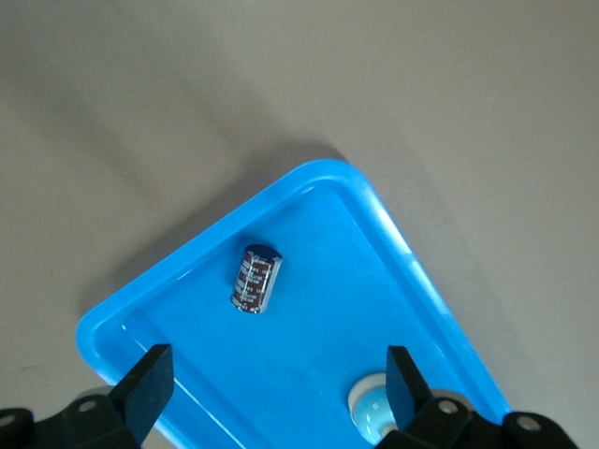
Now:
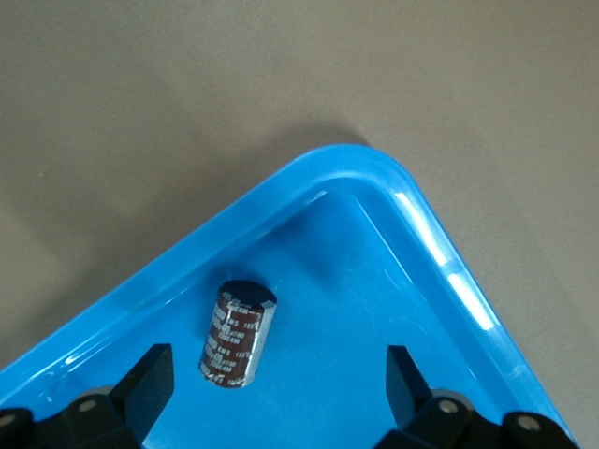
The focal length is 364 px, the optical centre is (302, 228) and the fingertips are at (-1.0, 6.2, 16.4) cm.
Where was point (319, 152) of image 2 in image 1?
[310, 163]
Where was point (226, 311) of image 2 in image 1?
[250, 262]
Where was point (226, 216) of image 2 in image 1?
[251, 203]
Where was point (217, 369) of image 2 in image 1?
[244, 301]
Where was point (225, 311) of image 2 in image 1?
[249, 263]
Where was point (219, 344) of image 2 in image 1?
[245, 284]
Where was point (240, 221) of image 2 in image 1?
[260, 206]
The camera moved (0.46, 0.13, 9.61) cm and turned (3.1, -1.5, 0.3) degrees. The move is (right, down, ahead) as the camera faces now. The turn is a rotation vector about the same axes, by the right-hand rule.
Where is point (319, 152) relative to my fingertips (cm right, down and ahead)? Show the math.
Same point in image 1: (310, 163)
Lens distortion: small
Corrected for the turn = (310, 163) rotated by (-3.1, 1.5, -0.3) degrees = (319, 183)
Parallax in y = 183 - 152 = 31 px
Pixels from centre = 183 - 228 = -45 px
Depth = (focal length * move down - pixels from centre * move ahead) / parallax = (364 * 0.13 - (-45) * 9.61) / 31 = (47.32 - (-432.45)) / 31 = 479.77 / 31 = 15.5 cm
Right of the camera = (x - centre x) * depth / focal length = (319 - 302) * 15.5 / 364 = 0.7 cm
Down from the camera = (y - centre y) * depth / focal length = (152 - 228) * 15.5 / 364 = -3.2 cm
Offset = (right, down, depth) - fingertips = (0.7, -3.2, 15.5) - (-1.0, 6.2, 16.4) = (1.7, -9.4, -0.9) cm
Between the fingers? no
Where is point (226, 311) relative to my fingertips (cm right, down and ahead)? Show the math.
Same point in image 1: (250, 262)
Lens distortion: small
Corrected for the turn = (250, 262) rotated by (-3.1, 1.5, -0.3) degrees = (260, 282)
Parallax in x = 260 - 226 = 34 px
Pixels from centre = 260 - 302 = -42 px
Depth = (focal length * move right - pixels from centre * move ahead) / parallax = (364 * 0.46 - (-42) * 9.61) / 34 = (167.44 - (-403.62)) / 34 = 571.06 / 34 = 16.8 cm
Right of the camera = (x - centre x) * depth / focal length = (226 - 302) * 16.8 / 364 = -3.5 cm
Down from the camera = (y - centre y) * depth / focal length = (311 - 228) * 16.8 / 364 = 3.8 cm
Offset = (right, down, depth) - fingertips = (-3.5, 3.8, 16.8) - (-1.0, 6.2, 16.4) = (-2.5, -2.4, 0.4) cm
Between the fingers? no
